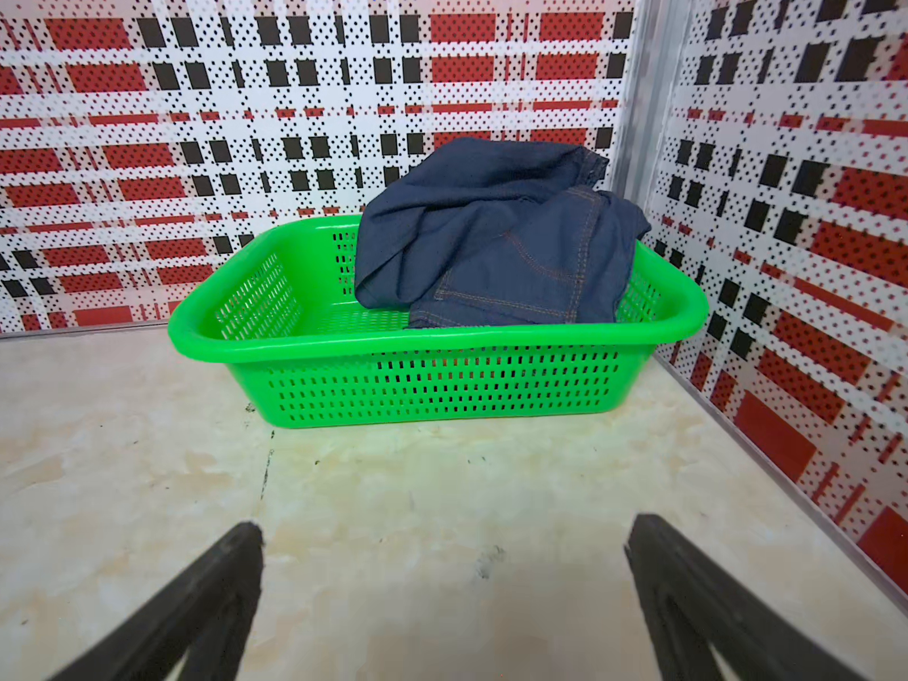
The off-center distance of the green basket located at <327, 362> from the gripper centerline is 8cm left.
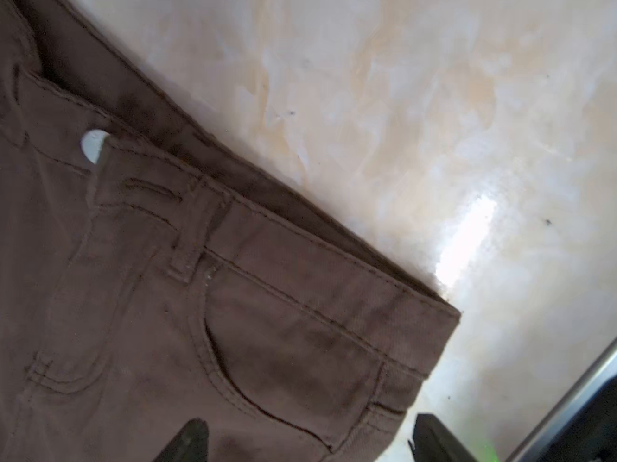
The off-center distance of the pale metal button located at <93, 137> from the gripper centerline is 11cm left.
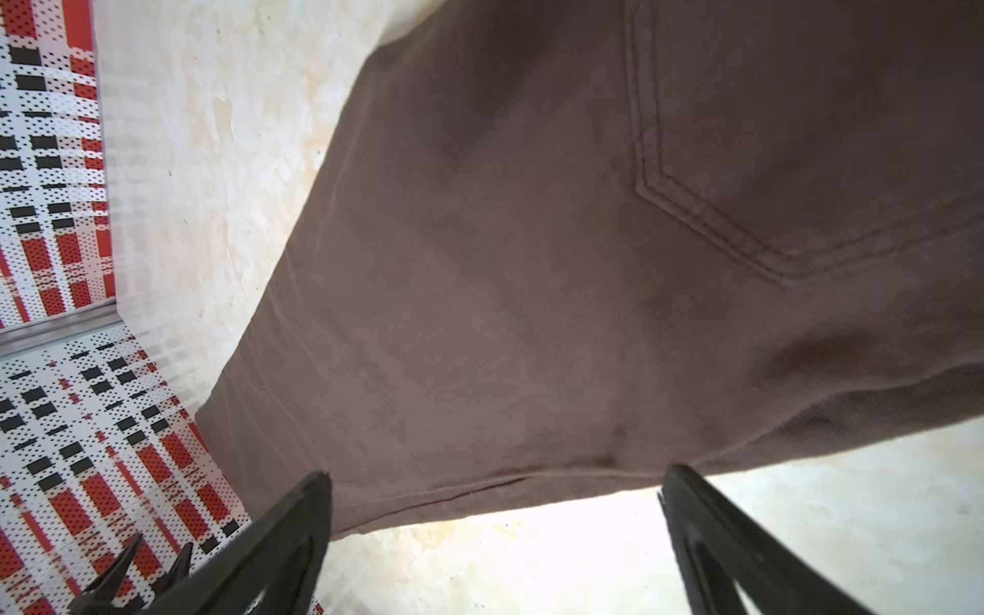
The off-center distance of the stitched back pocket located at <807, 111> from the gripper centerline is 10cm right.
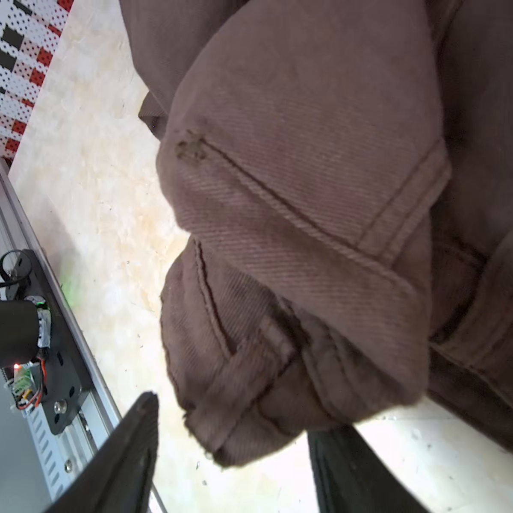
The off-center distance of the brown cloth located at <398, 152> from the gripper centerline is 5cm right.
